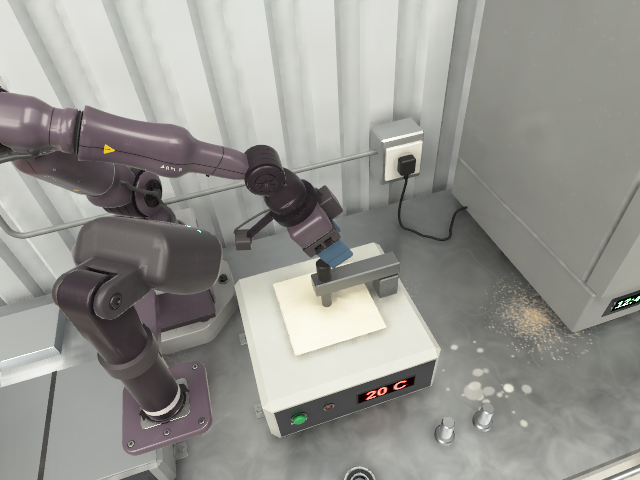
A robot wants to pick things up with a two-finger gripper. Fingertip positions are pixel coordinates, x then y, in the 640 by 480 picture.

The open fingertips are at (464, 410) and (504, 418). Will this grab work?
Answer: Yes

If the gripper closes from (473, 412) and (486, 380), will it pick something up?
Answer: No

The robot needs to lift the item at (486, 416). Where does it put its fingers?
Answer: [[471, 410], [496, 424]]

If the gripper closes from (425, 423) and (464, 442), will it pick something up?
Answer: Yes

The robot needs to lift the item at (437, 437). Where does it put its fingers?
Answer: [[430, 430], [461, 432]]

